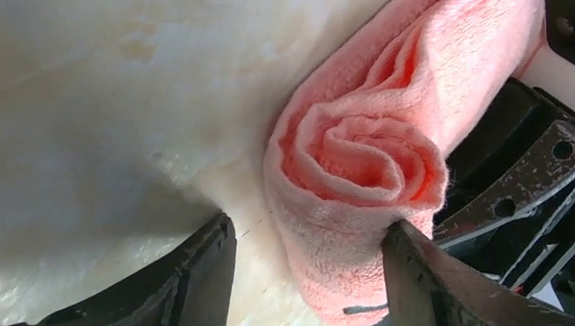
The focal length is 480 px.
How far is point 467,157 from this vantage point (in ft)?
0.71

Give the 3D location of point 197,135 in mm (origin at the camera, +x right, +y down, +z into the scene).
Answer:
(-22, -7, 120)

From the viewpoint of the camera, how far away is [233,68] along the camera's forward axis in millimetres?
115

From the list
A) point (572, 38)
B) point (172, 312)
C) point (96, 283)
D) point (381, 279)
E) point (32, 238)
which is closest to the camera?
point (172, 312)

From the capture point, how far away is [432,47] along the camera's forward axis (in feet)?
0.48

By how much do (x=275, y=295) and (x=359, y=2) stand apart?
13.7 centimetres

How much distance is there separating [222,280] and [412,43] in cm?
8.8

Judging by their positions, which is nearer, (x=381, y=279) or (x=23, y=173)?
(x=23, y=173)

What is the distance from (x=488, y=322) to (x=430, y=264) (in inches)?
1.24

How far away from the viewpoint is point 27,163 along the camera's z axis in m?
0.09

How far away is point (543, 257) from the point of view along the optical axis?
220 millimetres

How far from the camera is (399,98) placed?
0.14 m

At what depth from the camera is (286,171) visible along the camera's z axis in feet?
0.45

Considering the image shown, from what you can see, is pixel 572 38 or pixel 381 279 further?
pixel 572 38

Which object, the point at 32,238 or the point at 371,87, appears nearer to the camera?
the point at 32,238

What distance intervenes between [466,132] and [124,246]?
15.0 cm

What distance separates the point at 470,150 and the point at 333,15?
0.12 meters

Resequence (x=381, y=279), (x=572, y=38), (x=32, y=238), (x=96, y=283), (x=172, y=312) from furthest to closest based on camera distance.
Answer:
1. (x=572, y=38)
2. (x=381, y=279)
3. (x=96, y=283)
4. (x=32, y=238)
5. (x=172, y=312)

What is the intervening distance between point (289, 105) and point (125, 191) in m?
0.05

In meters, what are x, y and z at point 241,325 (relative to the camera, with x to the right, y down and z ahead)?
(-0.020, 0.071, 0.211)

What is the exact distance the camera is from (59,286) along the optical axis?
0.12 meters

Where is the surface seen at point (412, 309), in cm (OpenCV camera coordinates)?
(2.6, 3.1, 10.0)

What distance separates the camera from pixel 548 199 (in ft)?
0.65
